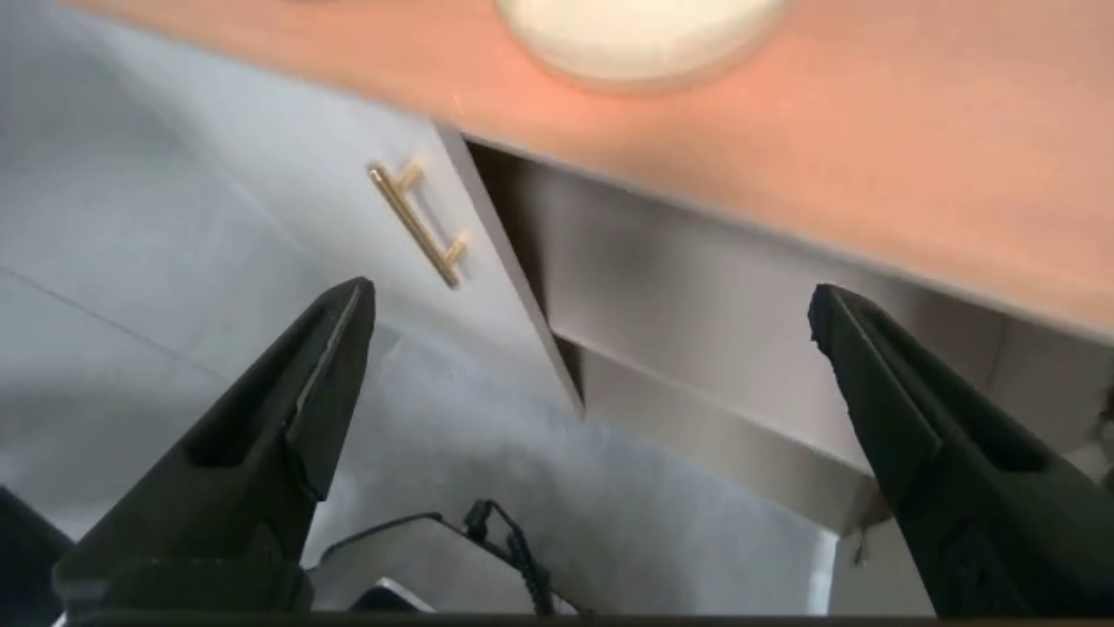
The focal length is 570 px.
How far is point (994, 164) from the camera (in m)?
0.207
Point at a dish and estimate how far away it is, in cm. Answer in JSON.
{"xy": [636, 35], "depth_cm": 22.4}
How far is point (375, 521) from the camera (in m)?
0.977
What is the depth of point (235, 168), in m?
0.612
